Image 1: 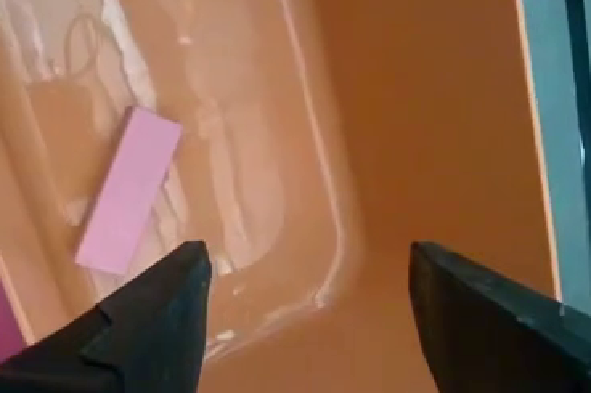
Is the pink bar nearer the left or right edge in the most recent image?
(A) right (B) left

B

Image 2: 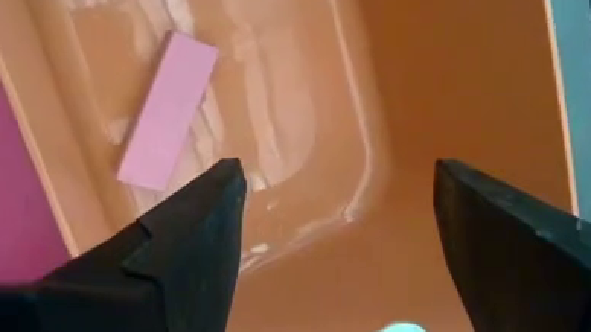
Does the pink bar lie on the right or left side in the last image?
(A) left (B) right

A

